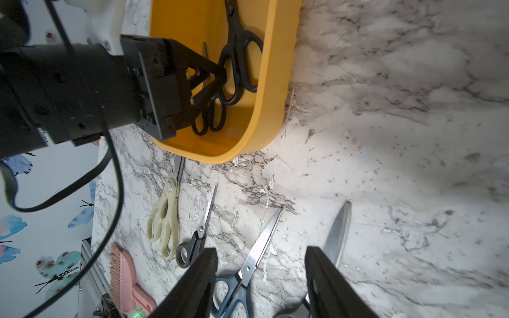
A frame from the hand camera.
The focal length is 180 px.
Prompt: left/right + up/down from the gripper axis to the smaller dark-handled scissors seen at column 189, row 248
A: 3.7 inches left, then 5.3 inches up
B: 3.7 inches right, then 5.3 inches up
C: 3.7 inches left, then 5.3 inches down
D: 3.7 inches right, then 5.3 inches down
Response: C

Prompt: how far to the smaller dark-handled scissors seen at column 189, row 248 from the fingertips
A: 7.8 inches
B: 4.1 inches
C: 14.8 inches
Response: A

